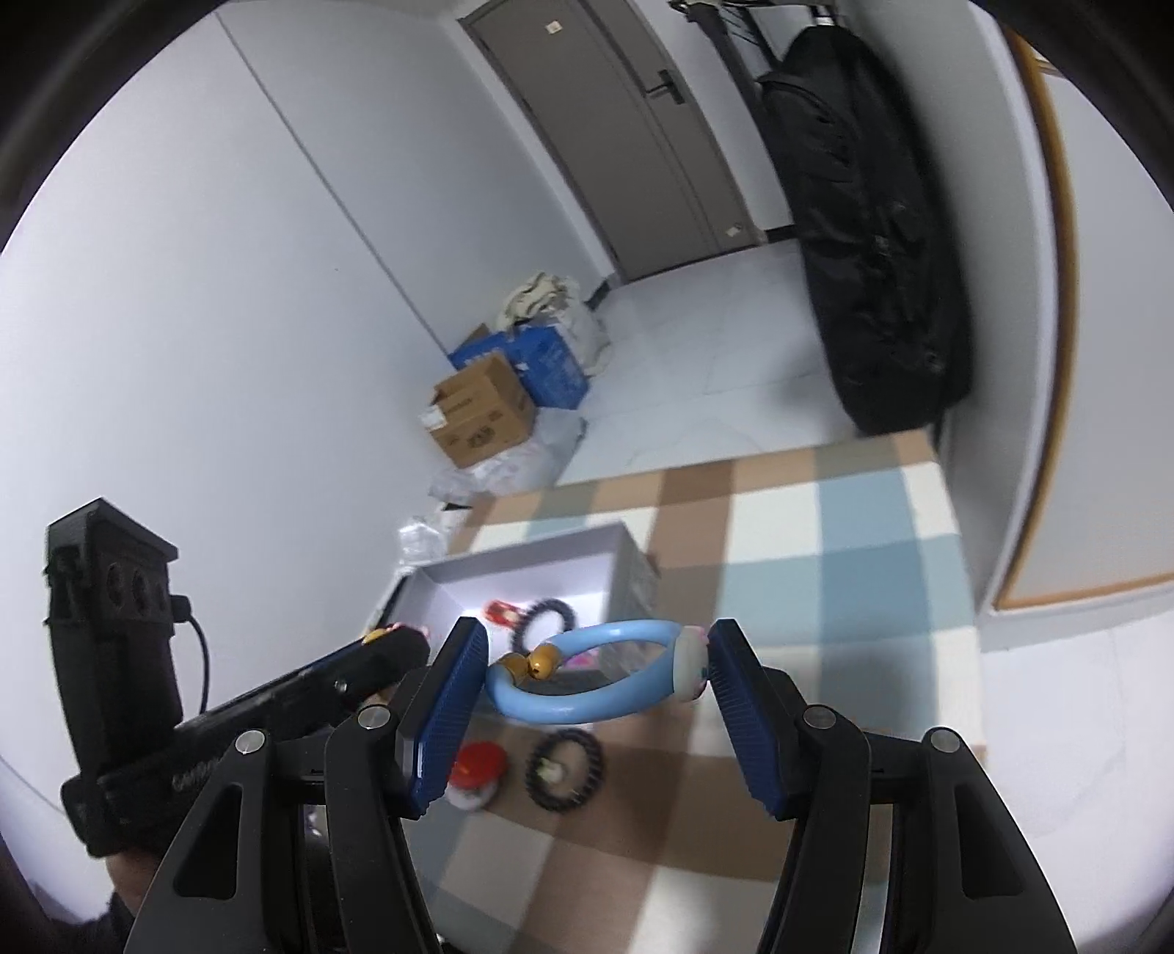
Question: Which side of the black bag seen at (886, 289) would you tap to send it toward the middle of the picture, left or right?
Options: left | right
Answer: right

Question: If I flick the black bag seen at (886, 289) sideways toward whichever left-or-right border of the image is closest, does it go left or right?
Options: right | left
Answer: right

